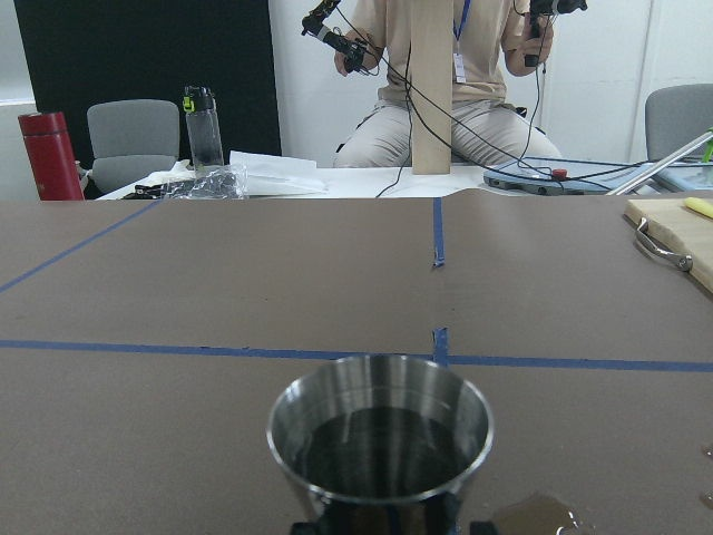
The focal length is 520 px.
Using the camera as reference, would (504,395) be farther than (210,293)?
No

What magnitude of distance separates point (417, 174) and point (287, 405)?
1.22 meters

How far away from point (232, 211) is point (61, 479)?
0.47 metres

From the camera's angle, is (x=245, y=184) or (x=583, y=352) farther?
(x=245, y=184)

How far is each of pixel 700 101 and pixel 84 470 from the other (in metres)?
2.19

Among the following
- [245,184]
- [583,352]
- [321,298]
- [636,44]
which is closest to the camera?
[583,352]

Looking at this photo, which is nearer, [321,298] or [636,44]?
[321,298]

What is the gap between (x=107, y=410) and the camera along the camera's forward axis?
1.009 ft

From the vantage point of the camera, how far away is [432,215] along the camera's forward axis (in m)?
0.63

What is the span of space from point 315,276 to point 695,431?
1.008ft

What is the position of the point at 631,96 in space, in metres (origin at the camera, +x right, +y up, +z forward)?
(1.264, 0.803, 2.384)

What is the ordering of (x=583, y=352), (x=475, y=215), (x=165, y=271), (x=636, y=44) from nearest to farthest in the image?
(x=583, y=352)
(x=165, y=271)
(x=475, y=215)
(x=636, y=44)

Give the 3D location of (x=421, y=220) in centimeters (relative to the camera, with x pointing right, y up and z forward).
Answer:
(7.7, 6.0, 61.6)

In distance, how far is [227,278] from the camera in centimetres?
48.1

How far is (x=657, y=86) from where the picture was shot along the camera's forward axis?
2351 mm

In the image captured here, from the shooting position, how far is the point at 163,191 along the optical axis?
3.343ft

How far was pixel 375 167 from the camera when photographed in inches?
57.52

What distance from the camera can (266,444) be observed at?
275 mm

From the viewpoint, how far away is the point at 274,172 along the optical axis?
116.8 centimetres

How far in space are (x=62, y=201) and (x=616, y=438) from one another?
803mm

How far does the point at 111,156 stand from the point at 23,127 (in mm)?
1768

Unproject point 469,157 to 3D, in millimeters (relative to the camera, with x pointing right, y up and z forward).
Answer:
(344, 345, 1586)

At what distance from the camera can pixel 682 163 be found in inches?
45.10
